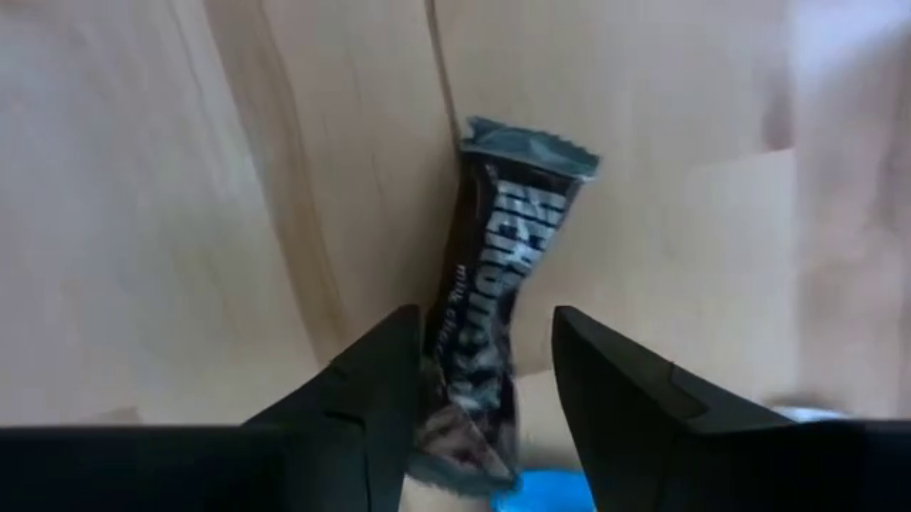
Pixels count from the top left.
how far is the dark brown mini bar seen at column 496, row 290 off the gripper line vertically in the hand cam up by 0.014m
